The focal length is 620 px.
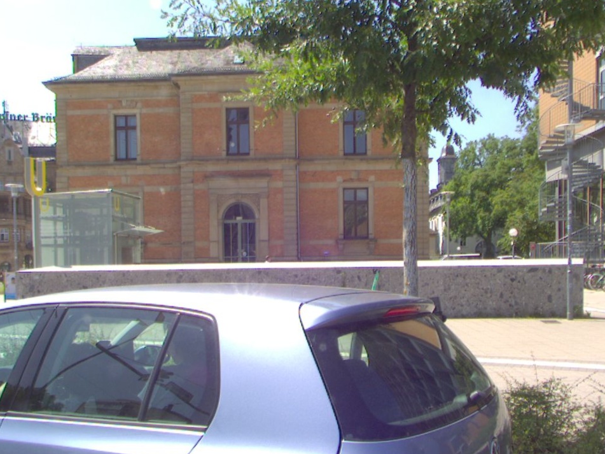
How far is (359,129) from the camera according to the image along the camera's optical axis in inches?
196

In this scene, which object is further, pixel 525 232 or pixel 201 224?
pixel 525 232

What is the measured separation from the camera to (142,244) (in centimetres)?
3306

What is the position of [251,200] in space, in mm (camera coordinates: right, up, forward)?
(-2711, 1298, 32749)

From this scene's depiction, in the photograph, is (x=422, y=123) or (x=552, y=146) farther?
(x=552, y=146)

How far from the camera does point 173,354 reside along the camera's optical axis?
11.0 feet

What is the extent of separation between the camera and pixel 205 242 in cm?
3267

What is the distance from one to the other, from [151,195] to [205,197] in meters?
3.19

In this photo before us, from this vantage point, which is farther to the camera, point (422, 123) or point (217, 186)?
point (217, 186)

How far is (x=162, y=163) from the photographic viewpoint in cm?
3360

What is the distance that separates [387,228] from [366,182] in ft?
8.46

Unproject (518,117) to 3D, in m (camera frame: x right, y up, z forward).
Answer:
(1.73, 0.84, 5.19)

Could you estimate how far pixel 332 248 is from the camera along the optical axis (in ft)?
109

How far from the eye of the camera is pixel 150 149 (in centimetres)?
3382

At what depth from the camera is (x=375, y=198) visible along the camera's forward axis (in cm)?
3346

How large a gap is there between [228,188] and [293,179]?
11.2 feet

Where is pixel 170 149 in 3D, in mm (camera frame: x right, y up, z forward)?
(-7156, 3946, 33767)

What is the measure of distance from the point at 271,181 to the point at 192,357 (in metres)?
29.6

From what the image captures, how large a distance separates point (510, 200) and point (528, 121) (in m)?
64.2

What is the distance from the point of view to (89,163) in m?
33.8

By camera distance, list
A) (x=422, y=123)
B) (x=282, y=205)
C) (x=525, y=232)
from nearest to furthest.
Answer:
1. (x=422, y=123)
2. (x=282, y=205)
3. (x=525, y=232)

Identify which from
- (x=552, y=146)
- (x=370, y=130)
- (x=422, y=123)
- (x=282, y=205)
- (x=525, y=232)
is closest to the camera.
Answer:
(x=370, y=130)

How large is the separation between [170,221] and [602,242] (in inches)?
840
